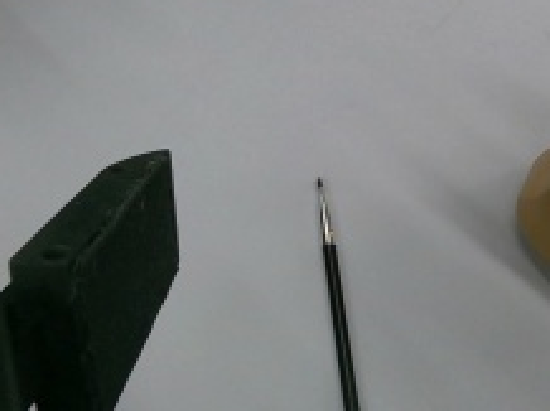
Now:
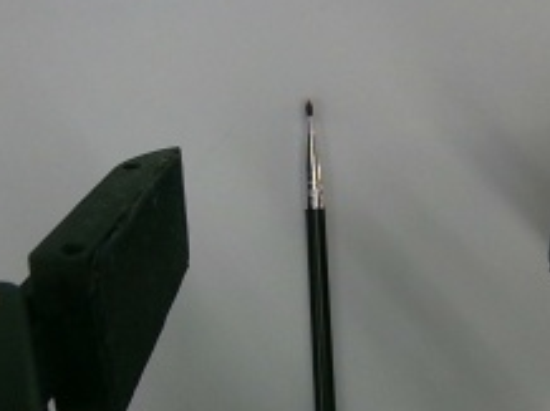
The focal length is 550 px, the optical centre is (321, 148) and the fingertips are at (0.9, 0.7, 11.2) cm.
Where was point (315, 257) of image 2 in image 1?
[332, 278]
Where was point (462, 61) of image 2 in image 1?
[422, 147]
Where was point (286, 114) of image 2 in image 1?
[304, 190]
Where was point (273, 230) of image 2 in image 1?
[300, 268]
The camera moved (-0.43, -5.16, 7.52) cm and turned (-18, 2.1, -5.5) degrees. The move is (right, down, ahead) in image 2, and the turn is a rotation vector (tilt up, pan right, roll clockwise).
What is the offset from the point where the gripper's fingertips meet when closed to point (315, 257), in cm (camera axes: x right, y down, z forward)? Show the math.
Same point in image 1: (332, 278)
Lens distortion: small
With the camera's turn undone = (332, 278) rotated by (18, -2.1, 5.5) degrees = (308, 102)
Shift in y = 102 − 257 = -155 px
Pixels from centre = 102 − 148 = -46 px
Depth = (focal length × move down − pixels from centre × move ahead) ÷ shift = (550 × (-5.16) − (-46) × 7.52) ÷ (-155) = (-2838 − (-345.92)) ÷ (-155) = -2492.08 ÷ (-155) = 16.1 cm
Right of the camera = (x − centre x) × depth ÷ focal length = (315 − 321) × 16.1 ÷ 550 = -0.2 cm
Down from the camera = (y − centre y) × depth ÷ focal length = (257 − 148) × 16.1 ÷ 550 = 3.2 cm
From the fingertips = (right, down, depth) − fingertips = (-0.2, 3.2, 16.1) − (0.9, 0.7, 11.2) = (-1.1, 2.5, 4.9) cm
Between the fingers? no
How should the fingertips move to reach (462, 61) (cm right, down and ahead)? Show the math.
Same point in image 1: (422, 147)
Lens distortion: small
With the camera's turn undone = (422, 147) rotated by (18, -2.1, 5.5) degrees = (414, -22)
Shift in y = -22 − 61 = -83 px
Pixels from centre = -22 − 148 = -170 px
Depth = (focal length × move down − pixels from centre × move ahead) ÷ shift = (550 × (-5.16) − (-170) × 7.52) ÷ (-83) = (-2838 − (-1278.4)) ÷ (-83) = -1559.6 ÷ (-83) = 18.8 cm
Right of the camera = (x − centre x) × depth ÷ focal length = (462 − 321) × 18.8 ÷ 550 = 4.8 cm
Down from the camera = (y − centre y) × depth ÷ focal length = (61 − 148) × 18.8 ÷ 550 = -3.0 cm
From the fingertips = (right, down, depth) − fingertips = (4.8, -3.0, 18.8) − (0.9, 0.7, 11.2) = (3.9, -3.7, 7.6) cm
Between the fingers? no
